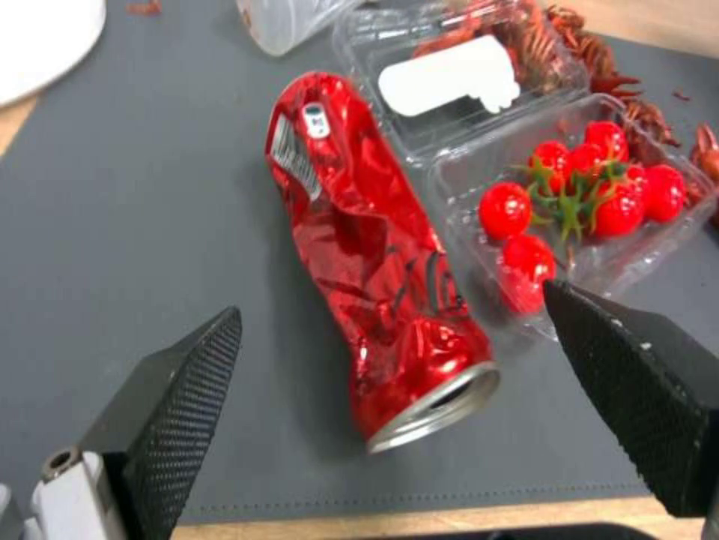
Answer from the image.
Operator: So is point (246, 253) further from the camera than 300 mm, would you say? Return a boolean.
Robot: False
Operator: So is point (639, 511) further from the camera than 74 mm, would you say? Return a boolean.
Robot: True
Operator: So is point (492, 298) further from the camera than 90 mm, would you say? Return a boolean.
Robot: True
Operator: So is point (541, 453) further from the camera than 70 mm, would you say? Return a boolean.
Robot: True
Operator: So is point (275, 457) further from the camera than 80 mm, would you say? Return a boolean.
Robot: True
